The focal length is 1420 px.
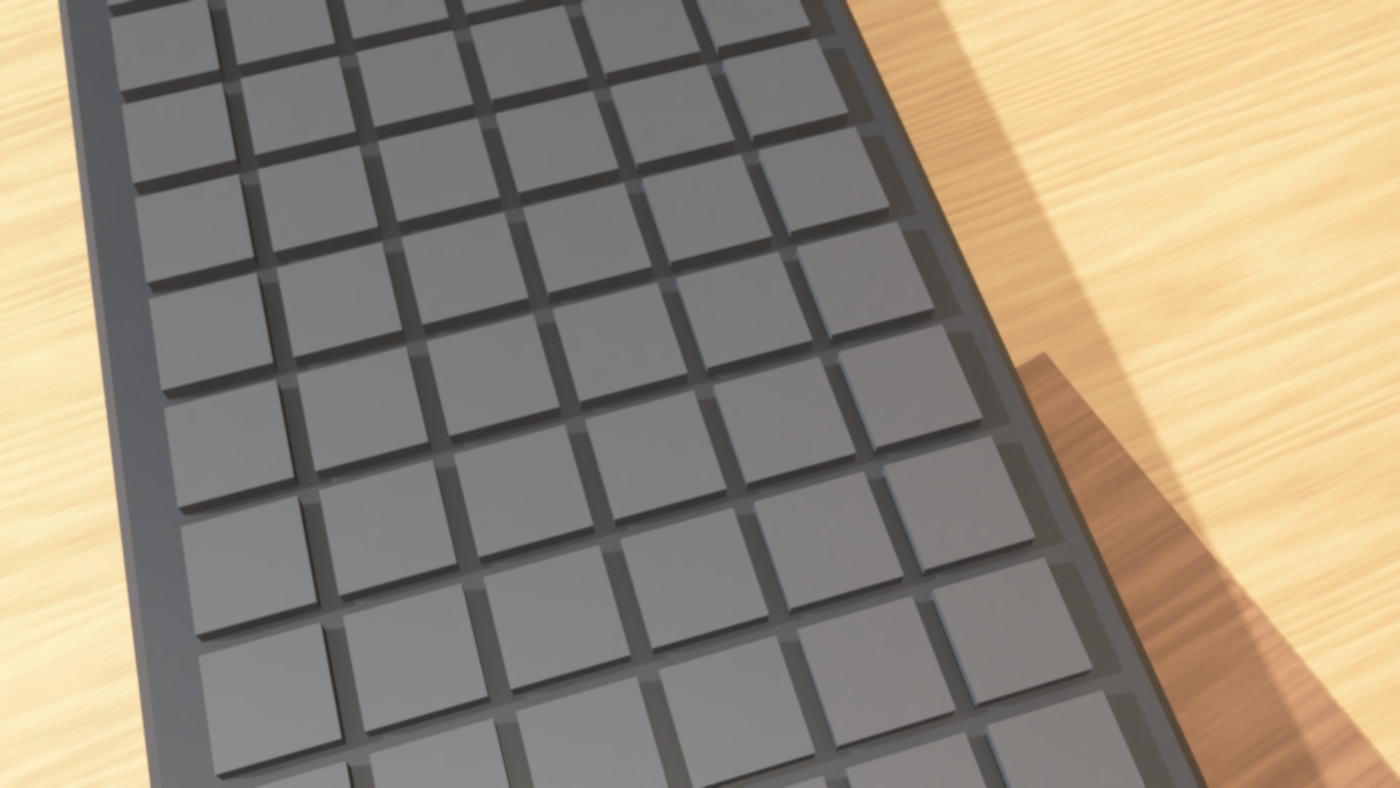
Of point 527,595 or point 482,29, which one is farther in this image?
point 482,29

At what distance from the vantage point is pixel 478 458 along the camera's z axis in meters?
0.199

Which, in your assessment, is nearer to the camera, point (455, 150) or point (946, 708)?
point (946, 708)

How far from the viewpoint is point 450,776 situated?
0.585 feet

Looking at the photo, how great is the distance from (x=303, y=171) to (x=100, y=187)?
33 mm

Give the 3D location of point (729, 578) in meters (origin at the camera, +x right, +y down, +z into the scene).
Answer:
(0.004, 0.025, 0.190)

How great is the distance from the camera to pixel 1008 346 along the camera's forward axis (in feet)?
0.745

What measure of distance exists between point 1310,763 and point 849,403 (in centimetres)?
8.0

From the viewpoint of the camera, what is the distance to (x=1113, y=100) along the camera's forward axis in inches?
9.85

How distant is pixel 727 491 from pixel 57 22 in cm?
15.8

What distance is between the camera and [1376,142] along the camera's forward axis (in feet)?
0.806

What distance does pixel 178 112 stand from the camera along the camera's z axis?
227 mm

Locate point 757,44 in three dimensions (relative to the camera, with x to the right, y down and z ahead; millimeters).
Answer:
(10, -58, 236)

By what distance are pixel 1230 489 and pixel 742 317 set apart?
79 millimetres

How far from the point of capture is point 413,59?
9.15 inches

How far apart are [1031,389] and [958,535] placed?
1.55 inches

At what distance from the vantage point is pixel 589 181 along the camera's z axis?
223 millimetres

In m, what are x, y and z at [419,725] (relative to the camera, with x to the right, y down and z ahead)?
(-0.036, 0.043, 0.184)

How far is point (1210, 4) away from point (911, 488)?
4.88 inches

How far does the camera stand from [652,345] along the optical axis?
20.7 centimetres
